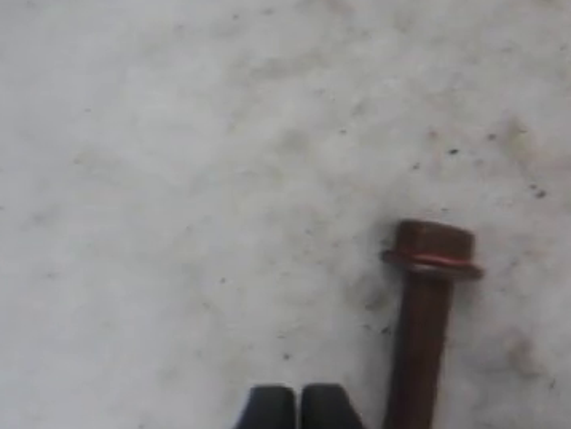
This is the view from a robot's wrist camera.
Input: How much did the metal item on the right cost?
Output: I can't tell its price from a photo.
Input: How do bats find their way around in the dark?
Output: Many bats make high-pitched calls and listen for the echoes.
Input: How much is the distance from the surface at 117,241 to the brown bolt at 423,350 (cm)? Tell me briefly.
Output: 6.5cm or so.
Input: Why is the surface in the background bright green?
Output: It isn't green; it's whitish with dark specks
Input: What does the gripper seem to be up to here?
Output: Possibly approaching a bolt
